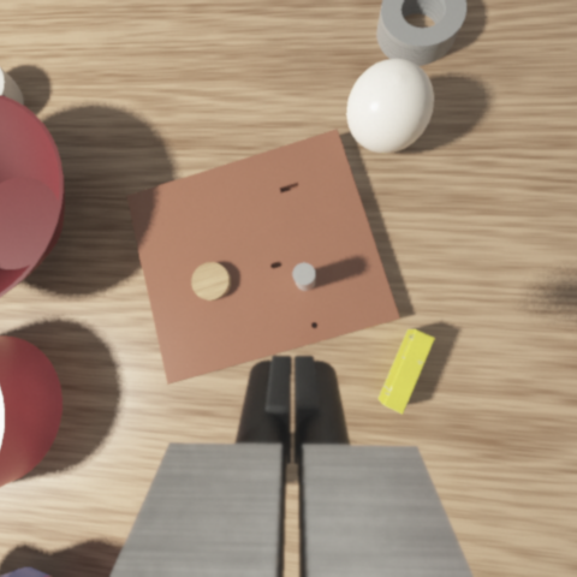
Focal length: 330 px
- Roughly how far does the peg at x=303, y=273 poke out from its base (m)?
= 0.031
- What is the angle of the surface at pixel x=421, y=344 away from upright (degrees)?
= 90
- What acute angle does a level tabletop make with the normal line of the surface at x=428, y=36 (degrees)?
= 90
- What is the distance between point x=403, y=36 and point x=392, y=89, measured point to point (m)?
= 0.081
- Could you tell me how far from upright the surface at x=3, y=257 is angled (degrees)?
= 90
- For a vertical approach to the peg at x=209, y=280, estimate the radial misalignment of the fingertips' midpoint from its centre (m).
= 0.086
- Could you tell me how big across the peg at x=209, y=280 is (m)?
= 0.027
